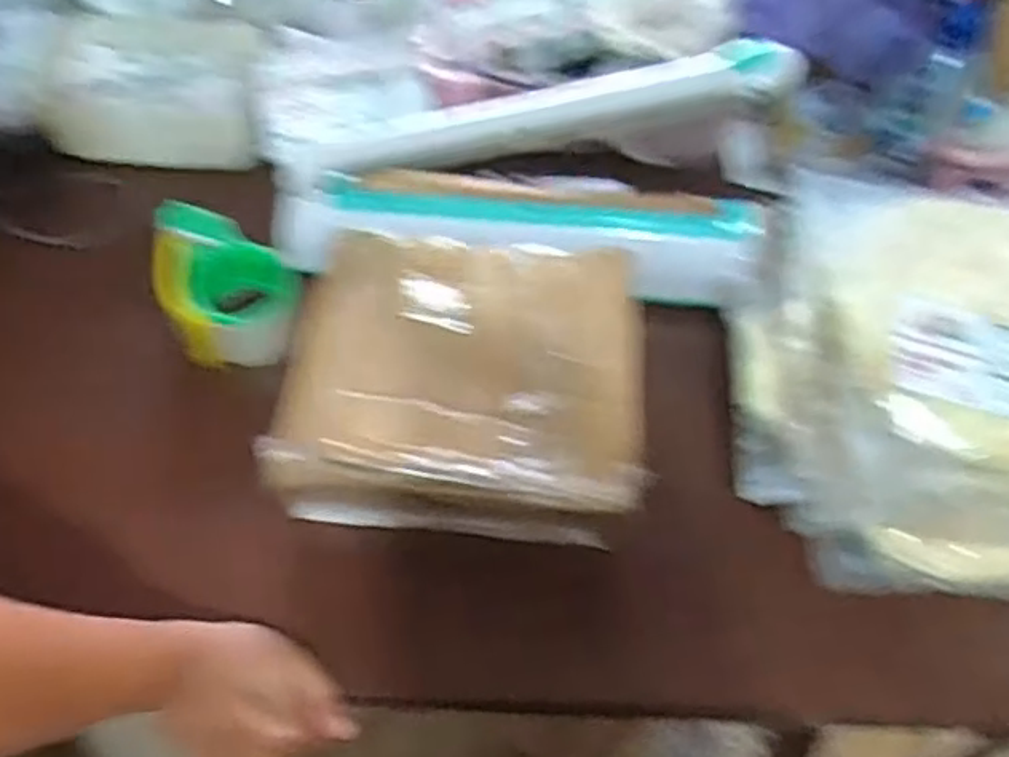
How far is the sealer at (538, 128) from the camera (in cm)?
69.6
